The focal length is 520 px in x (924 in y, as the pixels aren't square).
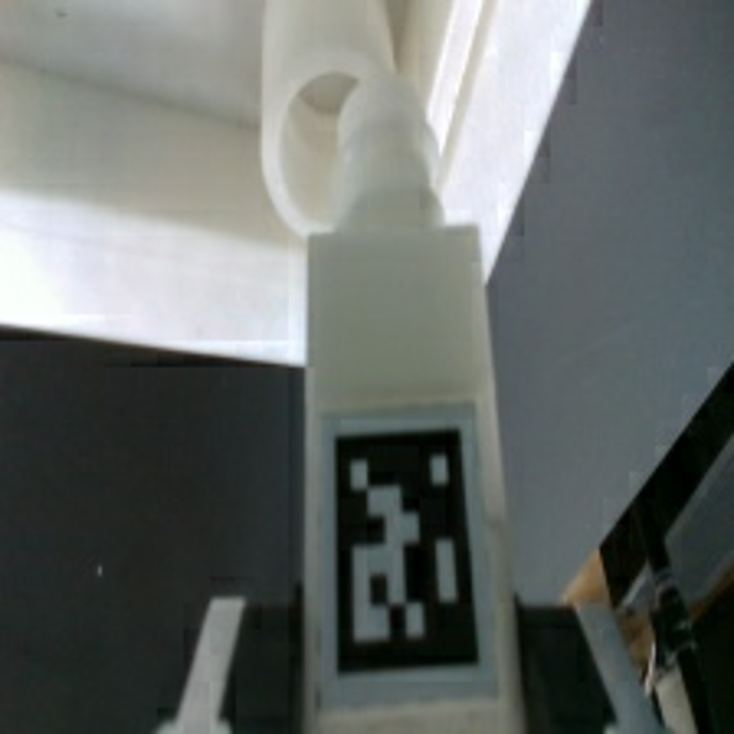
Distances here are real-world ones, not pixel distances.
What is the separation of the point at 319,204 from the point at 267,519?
0.138 metres

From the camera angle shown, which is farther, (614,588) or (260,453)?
(614,588)

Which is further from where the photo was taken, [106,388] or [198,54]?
[106,388]

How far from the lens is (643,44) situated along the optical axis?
0.152 m

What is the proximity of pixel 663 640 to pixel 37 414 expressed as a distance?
645 mm

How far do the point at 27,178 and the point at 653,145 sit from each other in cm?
17.8

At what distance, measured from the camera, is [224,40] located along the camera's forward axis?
0.134 metres

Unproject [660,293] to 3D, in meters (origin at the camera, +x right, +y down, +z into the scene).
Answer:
(0.113, -0.015, 0.204)

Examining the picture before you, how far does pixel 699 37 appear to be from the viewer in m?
0.153

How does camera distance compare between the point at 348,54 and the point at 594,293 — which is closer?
the point at 348,54

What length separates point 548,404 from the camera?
22.9cm

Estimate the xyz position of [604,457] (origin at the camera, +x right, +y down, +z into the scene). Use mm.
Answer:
(114, 26, 255)

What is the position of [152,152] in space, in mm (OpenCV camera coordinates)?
(-55, -29, 129)

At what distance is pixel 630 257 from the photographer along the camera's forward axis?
192mm

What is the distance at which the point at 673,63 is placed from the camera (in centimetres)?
15.6

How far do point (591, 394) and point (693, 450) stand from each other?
0.845 meters

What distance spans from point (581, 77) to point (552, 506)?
151mm

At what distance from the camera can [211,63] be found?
13.6 cm

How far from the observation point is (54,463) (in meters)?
0.208

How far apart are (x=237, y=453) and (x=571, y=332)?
0.460ft

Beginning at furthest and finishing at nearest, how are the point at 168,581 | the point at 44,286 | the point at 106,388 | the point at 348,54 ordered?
the point at 168,581 → the point at 106,388 → the point at 44,286 → the point at 348,54

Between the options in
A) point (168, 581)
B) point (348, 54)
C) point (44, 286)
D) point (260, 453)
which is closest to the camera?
point (348, 54)

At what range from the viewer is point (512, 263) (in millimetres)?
187
